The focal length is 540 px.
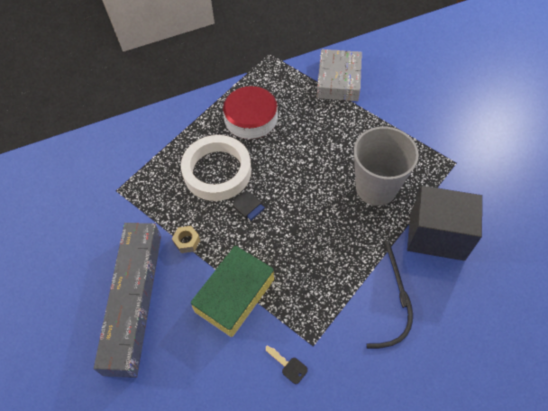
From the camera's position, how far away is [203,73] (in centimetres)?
201.6

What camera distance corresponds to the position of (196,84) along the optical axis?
1.990 metres

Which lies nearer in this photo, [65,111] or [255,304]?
[255,304]

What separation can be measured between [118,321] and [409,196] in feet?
1.441

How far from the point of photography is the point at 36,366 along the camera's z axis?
676 millimetres

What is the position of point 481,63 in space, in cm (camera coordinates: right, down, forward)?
(35.5, -24.2, 91.5)

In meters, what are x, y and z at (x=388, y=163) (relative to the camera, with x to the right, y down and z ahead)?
(0.168, -0.061, 0.783)

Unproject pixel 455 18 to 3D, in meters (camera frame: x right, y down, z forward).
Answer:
(0.329, -0.339, 0.972)

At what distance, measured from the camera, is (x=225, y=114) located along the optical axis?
0.829 m

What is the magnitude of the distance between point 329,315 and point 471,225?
215mm

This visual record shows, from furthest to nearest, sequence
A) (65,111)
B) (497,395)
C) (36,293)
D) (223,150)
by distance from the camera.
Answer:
(65,111) → (223,150) → (36,293) → (497,395)

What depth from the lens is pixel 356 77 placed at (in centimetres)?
87.0

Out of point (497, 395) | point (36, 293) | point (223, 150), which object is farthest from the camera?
point (223, 150)

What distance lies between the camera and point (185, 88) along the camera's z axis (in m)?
1.980

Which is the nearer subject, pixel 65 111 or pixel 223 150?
pixel 223 150

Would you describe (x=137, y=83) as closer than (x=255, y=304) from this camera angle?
No

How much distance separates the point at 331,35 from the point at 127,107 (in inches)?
32.72

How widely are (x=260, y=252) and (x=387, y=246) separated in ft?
0.578

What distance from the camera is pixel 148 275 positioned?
701 mm

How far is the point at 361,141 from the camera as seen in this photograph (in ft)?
2.415

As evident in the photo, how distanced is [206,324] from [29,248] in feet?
0.923

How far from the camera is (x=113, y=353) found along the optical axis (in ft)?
2.103

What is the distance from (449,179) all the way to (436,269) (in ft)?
0.494
